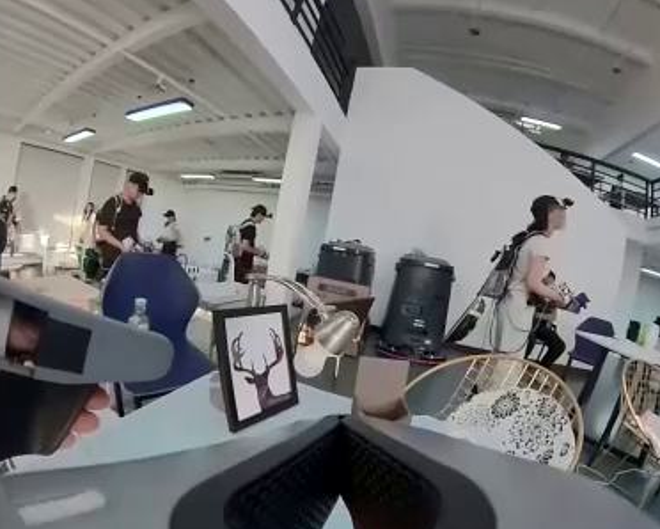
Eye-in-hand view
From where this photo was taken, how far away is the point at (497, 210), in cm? 272.8cm
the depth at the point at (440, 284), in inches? 93.3in
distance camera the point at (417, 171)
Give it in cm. 304.0cm
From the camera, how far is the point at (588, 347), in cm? 169.2cm
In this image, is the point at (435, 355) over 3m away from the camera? no
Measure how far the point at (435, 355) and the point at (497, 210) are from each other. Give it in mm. 1796mm
